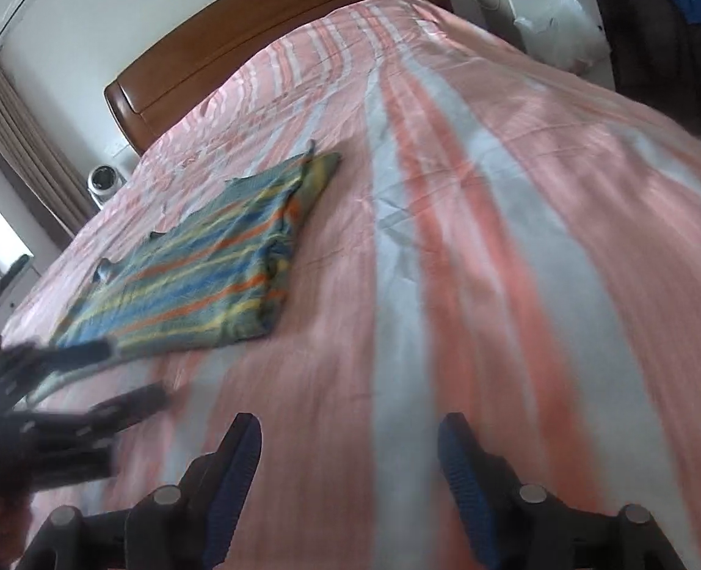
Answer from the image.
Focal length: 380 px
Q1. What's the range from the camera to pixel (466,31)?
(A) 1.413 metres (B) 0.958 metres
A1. (B)

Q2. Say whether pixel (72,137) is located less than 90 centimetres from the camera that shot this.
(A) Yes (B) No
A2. (B)

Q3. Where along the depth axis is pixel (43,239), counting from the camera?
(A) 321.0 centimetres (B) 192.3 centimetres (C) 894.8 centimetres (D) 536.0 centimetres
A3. (B)

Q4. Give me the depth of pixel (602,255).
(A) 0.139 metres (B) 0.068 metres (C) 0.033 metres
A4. (A)

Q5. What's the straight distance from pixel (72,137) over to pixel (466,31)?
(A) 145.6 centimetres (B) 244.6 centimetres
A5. (B)

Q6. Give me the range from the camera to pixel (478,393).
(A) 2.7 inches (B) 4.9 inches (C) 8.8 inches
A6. (B)

